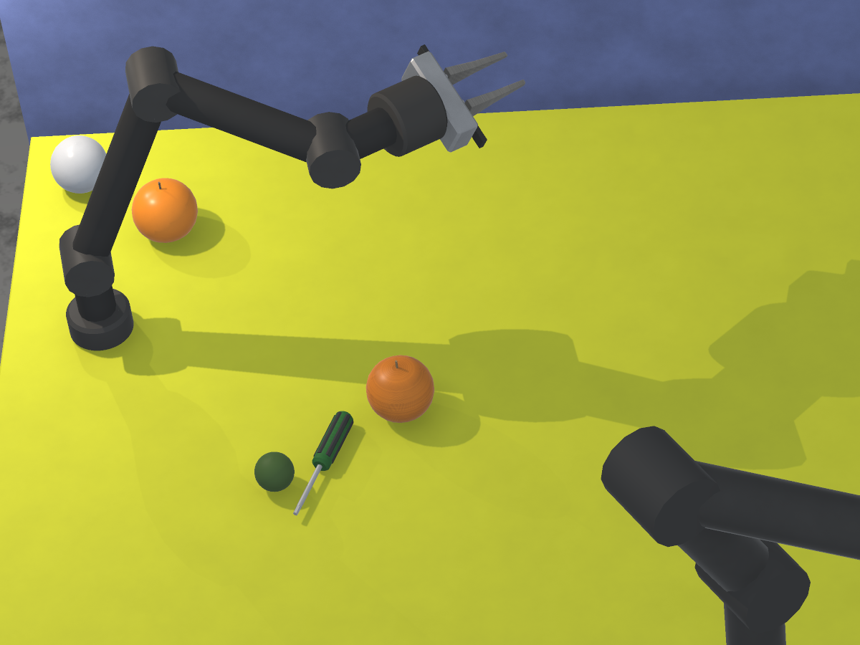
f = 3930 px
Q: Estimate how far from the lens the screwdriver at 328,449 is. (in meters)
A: 4.21
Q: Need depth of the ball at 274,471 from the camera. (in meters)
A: 4.17
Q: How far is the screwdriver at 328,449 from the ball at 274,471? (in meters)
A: 0.07
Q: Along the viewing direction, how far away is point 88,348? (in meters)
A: 4.36
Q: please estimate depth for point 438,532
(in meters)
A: 4.14
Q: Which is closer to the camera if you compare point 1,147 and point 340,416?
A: point 340,416
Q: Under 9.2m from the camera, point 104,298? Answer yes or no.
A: Yes
